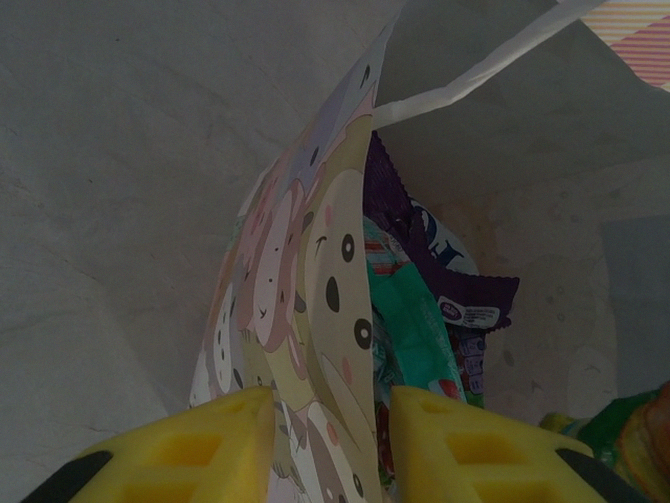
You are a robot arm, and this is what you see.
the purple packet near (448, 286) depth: 19.5 cm.
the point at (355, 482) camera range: 8.6 cm.
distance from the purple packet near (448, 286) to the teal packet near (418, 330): 4.9 cm.
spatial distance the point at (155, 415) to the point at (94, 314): 8.4 cm.
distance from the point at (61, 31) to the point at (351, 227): 32.5 cm.
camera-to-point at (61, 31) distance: 28.9 cm.
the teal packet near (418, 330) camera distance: 15.4 cm.
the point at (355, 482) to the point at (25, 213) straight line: 28.7 cm.
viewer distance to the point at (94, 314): 28.3 cm.
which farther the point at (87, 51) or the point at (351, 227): The point at (87, 51).
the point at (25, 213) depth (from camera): 27.0 cm.
